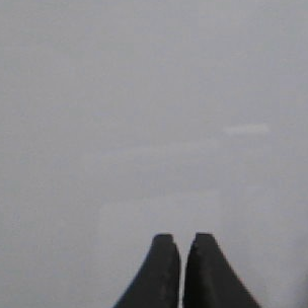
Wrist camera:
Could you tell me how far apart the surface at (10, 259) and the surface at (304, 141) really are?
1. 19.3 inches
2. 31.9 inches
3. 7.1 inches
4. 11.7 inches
3.
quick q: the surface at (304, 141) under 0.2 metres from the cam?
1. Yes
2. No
2.
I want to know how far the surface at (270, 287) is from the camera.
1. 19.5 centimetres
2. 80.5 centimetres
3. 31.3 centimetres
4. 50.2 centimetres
3.
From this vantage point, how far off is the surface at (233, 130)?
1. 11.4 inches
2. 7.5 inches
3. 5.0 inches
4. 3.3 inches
1.
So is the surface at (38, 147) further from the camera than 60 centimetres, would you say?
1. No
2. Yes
1.
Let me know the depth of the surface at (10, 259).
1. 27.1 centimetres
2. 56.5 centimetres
1.
